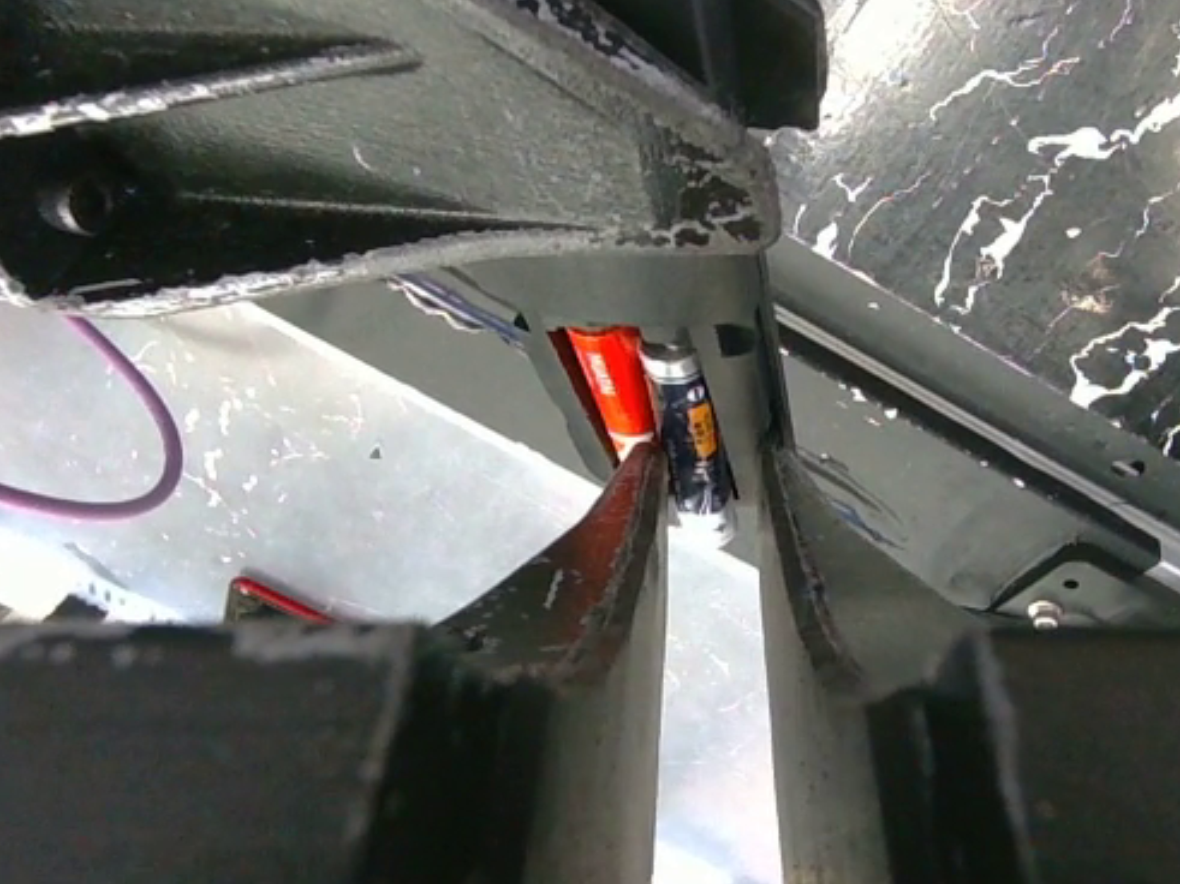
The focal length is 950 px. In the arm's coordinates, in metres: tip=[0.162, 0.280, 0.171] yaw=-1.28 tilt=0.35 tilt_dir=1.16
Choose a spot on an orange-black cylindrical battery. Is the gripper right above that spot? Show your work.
Orange-black cylindrical battery: at (606, 349)
Where the gripper would land: (719, 468)
Offset right in the picture ≈ -0.013 m
Offset up in the picture ≈ 0.028 m
Picture right, in the arm's axes = (cos(yaw), sin(yaw)) = (cos(-1.28), sin(-1.28)) = (0.287, -0.958)
Picture up, in the arm's axes = (-sin(yaw), cos(yaw)) = (0.958, 0.287)
Move = offset right · picture right + offset up · picture up = -0.013 · (0.287, -0.958) + 0.028 · (0.958, 0.287) = (0.023, 0.020) m
Target = tip + move = (0.162, 0.280) + (0.023, 0.020) = (0.185, 0.300) m
Length of the move = √(0.023² + 0.020²) = 0.030 m
Lined up (within 0.02 m)? 0.030 ≥ 0.02, so no
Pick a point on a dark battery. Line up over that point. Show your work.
Dark battery: at (681, 397)
Where the gripper would land: (719, 468)
Offset right in the picture ≈ -0.004 m
Offset up in the picture ≈ 0.019 m
Picture right, in the arm's axes = (cos(yaw), sin(yaw)) = (cos(-1.28), sin(-1.28)) = (0.287, -0.958)
Picture up, in the arm's axes = (-sin(yaw), cos(yaw)) = (0.958, 0.287)
Move = offset right · picture right + offset up · picture up = -0.004 · (0.287, -0.958) + 0.019 · (0.958, 0.287) = (0.017, 0.009) m
Target = tip + move = (0.162, 0.280) + (0.017, 0.009) = (0.179, 0.289) m
Length of the move = √(0.017² + 0.009²) = 0.019 m
Lined up before the move (within 0.02 m)? 0.019 < 0.02, so yes
